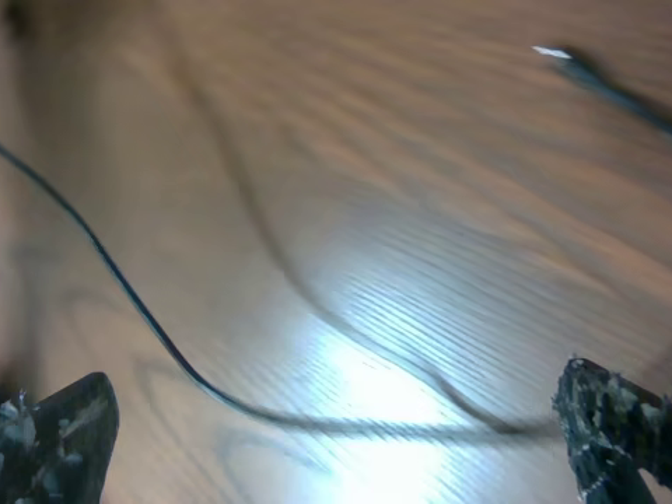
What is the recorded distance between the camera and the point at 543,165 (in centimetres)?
21.9

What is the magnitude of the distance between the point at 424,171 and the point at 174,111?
0.19 meters

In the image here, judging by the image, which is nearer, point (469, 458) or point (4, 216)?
point (469, 458)

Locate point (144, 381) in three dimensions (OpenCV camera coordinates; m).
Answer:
(-0.158, 0.107, 0.371)

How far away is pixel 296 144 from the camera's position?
0.28m

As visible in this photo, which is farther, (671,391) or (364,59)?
(364,59)

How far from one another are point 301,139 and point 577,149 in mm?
151

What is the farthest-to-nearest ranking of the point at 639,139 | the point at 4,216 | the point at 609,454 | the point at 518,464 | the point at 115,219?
the point at 4,216, the point at 115,219, the point at 518,464, the point at 639,139, the point at 609,454

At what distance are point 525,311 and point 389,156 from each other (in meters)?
0.11

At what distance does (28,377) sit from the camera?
0.46 m

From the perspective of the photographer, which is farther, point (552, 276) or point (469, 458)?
point (469, 458)

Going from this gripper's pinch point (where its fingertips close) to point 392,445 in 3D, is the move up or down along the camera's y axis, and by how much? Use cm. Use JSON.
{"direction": "down", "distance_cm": 8.0}

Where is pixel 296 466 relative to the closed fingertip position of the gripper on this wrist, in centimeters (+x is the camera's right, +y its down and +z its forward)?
(-2.4, 11.0, 20.9)

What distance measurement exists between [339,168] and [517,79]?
10.5cm

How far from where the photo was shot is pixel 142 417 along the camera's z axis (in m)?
0.38

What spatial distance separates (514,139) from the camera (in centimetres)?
22.4

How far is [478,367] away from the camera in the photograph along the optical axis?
0.795ft

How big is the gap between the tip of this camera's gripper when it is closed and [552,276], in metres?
0.17

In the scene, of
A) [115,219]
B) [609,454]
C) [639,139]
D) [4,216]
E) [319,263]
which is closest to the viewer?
[609,454]

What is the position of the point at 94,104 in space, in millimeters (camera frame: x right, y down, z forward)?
(-201, -123, 370)

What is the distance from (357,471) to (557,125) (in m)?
0.23

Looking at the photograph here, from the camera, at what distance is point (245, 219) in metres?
0.31

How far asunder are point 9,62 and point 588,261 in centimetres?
51.6

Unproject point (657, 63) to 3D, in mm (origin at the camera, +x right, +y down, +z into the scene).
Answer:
(137, -80, 195)

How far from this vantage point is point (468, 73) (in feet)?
0.76

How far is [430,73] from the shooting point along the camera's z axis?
24.0cm

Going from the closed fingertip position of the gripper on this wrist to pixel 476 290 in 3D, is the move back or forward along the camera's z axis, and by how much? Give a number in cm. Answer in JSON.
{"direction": "forward", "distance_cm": 14.4}
